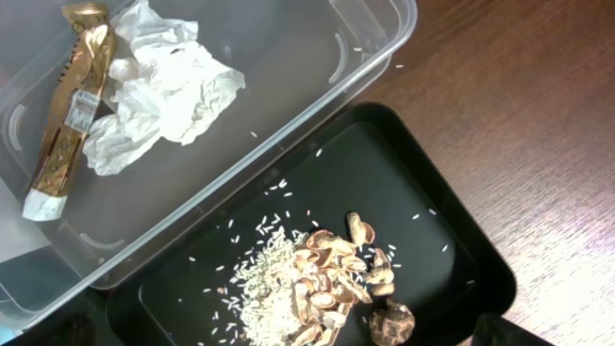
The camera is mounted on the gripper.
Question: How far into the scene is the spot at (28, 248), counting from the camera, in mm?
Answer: 283

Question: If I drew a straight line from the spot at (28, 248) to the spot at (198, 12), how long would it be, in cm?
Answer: 22.6

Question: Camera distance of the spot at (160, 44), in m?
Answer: 0.264

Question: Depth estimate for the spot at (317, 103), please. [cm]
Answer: 23.5

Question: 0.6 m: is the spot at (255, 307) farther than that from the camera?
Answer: no

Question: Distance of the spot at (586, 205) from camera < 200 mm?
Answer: no

